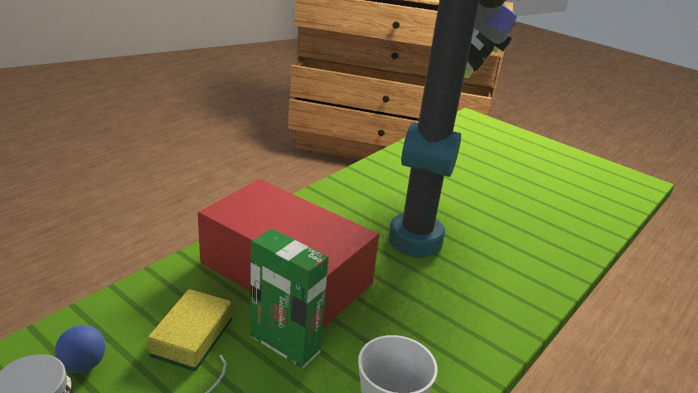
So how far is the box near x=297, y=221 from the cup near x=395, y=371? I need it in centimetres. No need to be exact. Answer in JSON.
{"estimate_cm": 27}
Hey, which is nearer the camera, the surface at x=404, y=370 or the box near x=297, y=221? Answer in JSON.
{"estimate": "surface at x=404, y=370"}
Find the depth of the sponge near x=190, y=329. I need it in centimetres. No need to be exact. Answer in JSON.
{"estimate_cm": 78}
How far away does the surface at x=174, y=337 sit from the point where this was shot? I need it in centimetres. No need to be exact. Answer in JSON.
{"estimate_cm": 77}
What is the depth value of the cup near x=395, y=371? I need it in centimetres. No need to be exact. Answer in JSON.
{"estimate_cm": 75}
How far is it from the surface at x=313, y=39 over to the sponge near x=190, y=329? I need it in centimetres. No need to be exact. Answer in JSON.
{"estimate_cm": 191}
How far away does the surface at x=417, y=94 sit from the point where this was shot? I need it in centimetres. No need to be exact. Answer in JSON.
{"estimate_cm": 242}
